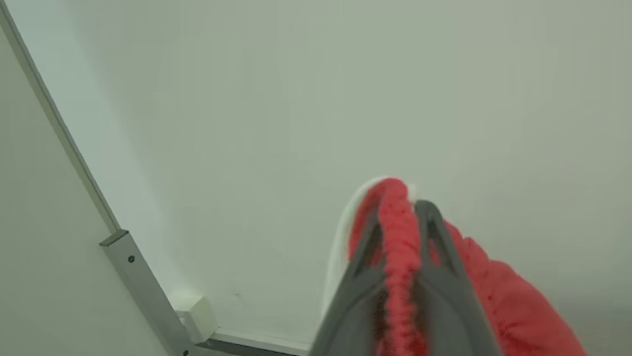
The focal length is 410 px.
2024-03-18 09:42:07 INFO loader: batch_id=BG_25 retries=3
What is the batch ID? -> BG_25
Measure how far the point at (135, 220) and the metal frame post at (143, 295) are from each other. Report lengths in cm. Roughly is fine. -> 13
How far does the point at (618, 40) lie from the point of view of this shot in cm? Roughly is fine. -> 34
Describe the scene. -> A gripper is in front of a plain, pale grey-green surface, along with some red, textured fabric that has a white part beside it. Metal framing runs along the left side and the bottom, with a small white block near the corner.
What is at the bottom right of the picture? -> It is a piece of red, textured fabric.
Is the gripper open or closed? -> The gripper looks mostly closed, with red fabric between its fingers.
